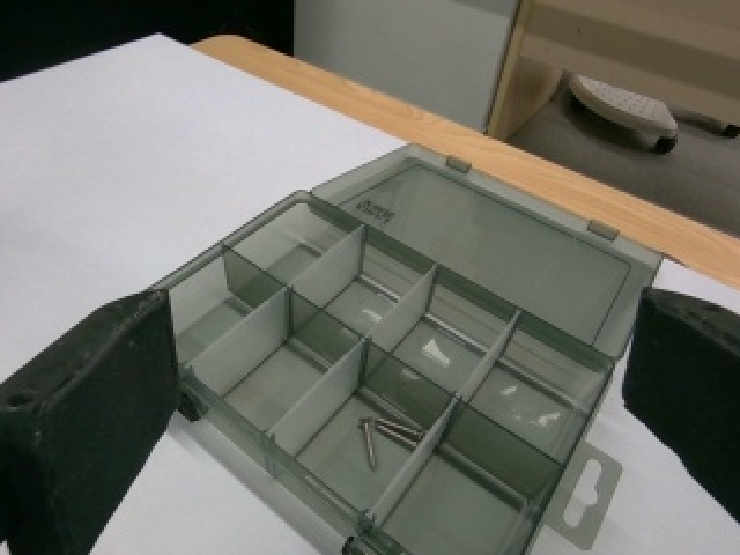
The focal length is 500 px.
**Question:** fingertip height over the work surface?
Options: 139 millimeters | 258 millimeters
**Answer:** 139 millimeters

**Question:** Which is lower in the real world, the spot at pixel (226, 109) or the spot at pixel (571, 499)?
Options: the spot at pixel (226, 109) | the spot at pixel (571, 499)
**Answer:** the spot at pixel (226, 109)

